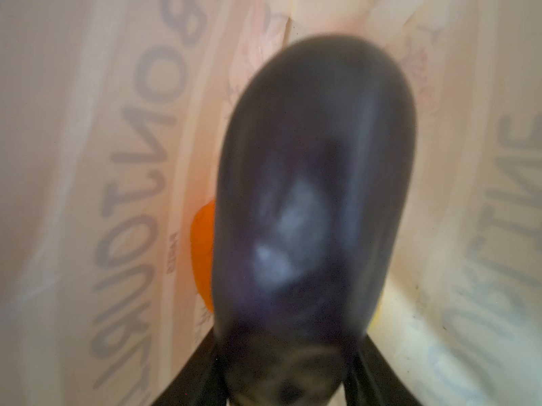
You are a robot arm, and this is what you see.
proximity winner the spot at (198, 349) vs the spot at (457, 279): the spot at (198, 349)
viewer distance to the spot at (411, 323): 5.1in
larger camera distance the spot at (433, 347) or the spot at (337, 373): the spot at (433, 347)
estimated depth of the spot at (403, 356): 5.1in
the spot at (459, 267) distance from lens: 4.4in
point-to-point distance the spot at (337, 373)–the spot at (198, 349): 1.7in
3D dist the spot at (411, 323) to the spot at (403, 356): 0.8in
